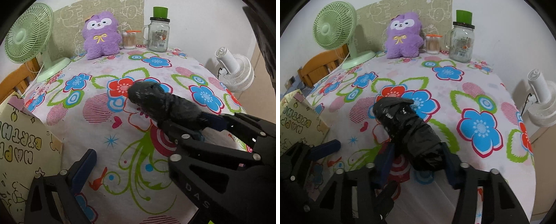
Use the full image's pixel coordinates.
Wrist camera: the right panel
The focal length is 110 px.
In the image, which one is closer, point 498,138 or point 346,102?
point 498,138

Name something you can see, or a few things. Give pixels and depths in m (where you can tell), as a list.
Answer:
- white fan (542, 103)
- toothpick holder (432, 44): 0.327 m
- purple plush toy (404, 36): 0.279 m
- green desk fan (337, 32)
- glass jar (462, 43)

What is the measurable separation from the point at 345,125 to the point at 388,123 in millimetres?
96

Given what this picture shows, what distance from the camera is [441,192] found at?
0.091 meters

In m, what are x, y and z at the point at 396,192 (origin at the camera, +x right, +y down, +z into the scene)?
(-0.023, 0.081, 0.093)

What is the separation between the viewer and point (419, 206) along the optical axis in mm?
82

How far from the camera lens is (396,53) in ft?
1.045

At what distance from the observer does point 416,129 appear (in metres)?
0.109

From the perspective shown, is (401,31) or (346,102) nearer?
(346,102)

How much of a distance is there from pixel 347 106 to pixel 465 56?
35.8 cm

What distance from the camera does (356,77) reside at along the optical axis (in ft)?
0.873

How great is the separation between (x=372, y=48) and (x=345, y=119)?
0.473m

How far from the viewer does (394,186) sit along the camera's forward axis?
8.8cm

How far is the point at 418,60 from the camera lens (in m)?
0.308

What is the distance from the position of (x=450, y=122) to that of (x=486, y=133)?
6.0 centimetres

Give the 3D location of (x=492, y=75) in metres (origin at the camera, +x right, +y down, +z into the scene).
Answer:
(0.233, -0.131, 0.250)

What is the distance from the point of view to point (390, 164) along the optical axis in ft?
0.291

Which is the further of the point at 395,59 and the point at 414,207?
the point at 395,59
